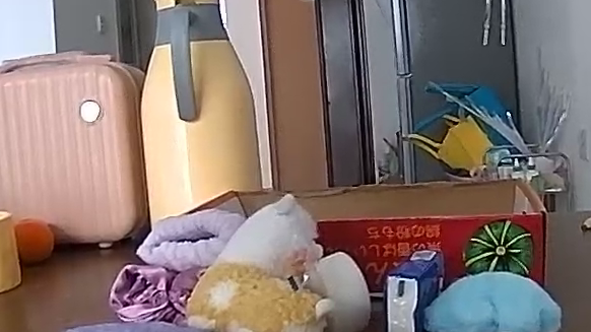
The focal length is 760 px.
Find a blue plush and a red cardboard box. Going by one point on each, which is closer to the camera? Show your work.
Blue plush: at (483, 303), depth: about 49.5 cm
Red cardboard box: at (483, 224), depth: about 59.3 cm
Compare the depths: 49.5 < 59.3
Closer: blue plush
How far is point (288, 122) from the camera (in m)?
5.53
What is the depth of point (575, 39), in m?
2.17
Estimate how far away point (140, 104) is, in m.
0.95
